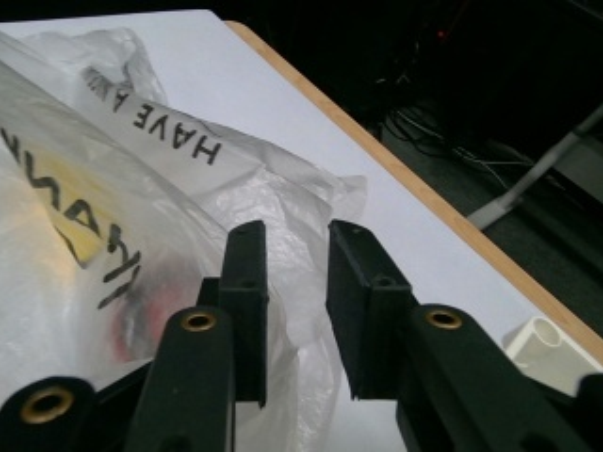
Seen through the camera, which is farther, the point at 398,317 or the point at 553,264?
the point at 553,264

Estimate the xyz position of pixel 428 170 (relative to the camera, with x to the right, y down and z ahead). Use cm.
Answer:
(50.1, -22.1, 167.9)

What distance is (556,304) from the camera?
1.356 ft

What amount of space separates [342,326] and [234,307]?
0.028 m

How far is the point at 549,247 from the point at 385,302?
178.0 centimetres

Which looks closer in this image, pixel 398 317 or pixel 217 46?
pixel 398 317

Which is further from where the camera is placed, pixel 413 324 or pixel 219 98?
pixel 219 98

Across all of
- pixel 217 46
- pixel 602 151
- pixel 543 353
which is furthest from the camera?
pixel 602 151

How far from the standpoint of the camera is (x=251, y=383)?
0.249 ft

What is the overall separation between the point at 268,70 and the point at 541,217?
62.70 inches

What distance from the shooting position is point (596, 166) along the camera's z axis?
1.426m

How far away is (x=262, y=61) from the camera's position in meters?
0.480

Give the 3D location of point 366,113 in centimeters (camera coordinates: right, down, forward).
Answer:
(25.7, -45.0, 167.2)

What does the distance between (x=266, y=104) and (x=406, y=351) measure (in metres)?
0.390

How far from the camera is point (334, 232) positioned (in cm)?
10.1

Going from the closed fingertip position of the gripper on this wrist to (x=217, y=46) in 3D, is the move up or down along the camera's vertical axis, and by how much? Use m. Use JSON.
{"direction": "up", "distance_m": 0.220}

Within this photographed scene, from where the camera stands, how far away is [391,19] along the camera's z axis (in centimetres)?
140.3

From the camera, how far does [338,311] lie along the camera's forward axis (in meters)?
0.094

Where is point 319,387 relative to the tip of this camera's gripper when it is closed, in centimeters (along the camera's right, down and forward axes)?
(1.3, 9.2, 14.3)

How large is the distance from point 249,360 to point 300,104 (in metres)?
0.406

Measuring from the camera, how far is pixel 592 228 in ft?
5.866

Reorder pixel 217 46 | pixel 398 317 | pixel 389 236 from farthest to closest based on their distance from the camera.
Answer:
pixel 217 46 → pixel 389 236 → pixel 398 317

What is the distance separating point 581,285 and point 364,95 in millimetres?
1032

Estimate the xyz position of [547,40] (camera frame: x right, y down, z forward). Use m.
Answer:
(0.775, -0.589, 1.371)

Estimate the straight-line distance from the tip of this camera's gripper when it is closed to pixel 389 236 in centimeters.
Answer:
26.7

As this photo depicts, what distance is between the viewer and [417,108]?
1953mm

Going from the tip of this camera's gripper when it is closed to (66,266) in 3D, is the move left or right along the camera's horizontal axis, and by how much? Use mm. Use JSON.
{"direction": "left", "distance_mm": 146}
